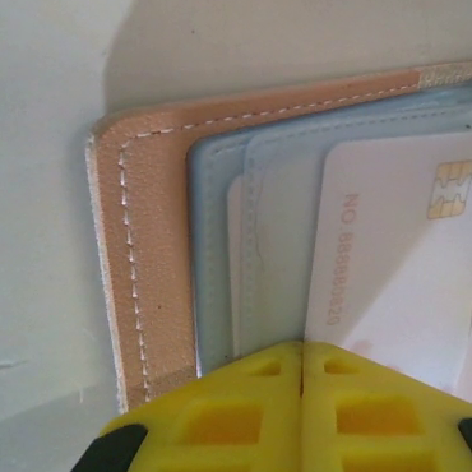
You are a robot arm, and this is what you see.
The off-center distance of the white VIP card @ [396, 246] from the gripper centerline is 1.7 centimeters right.
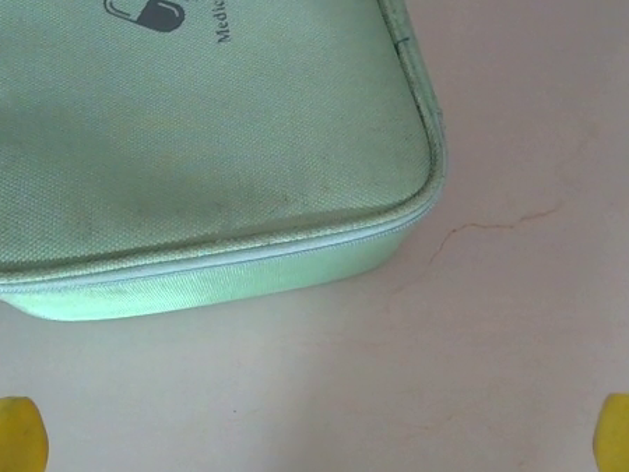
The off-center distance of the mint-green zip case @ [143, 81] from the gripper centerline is 7.5 centimeters left.
